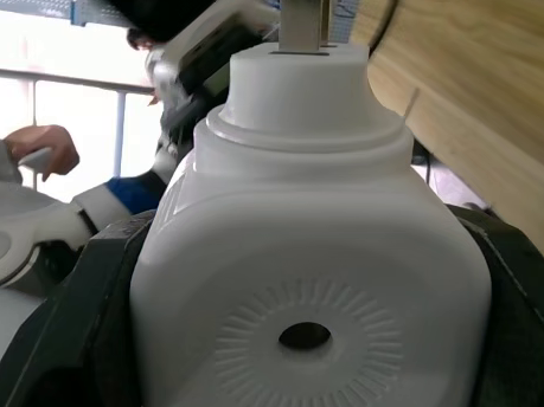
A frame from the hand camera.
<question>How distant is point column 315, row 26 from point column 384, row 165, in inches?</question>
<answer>Best guess: 0.9 inches.</answer>
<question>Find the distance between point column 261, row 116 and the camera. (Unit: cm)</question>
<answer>Estimated at 7.0 centimetres.</answer>
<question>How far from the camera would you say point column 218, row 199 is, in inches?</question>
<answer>I'd estimate 2.6 inches.</answer>
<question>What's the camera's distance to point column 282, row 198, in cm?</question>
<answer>Roughly 6.6 centimetres.</answer>
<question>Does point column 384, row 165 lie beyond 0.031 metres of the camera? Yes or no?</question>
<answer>Yes.</answer>
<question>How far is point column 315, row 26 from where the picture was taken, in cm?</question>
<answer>The camera is 7.0 centimetres from point column 315, row 26.</answer>
